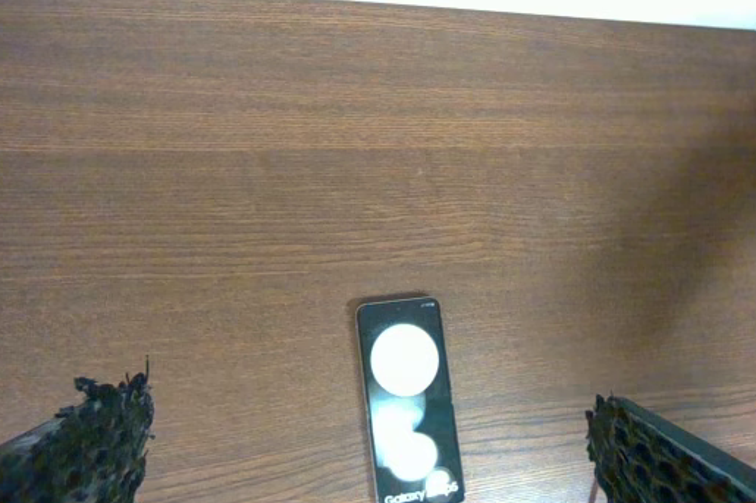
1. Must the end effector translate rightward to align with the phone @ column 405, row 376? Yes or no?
yes
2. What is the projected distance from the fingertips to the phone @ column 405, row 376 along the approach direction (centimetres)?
22.9 centimetres
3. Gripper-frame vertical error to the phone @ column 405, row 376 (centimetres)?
down: 18.7 centimetres
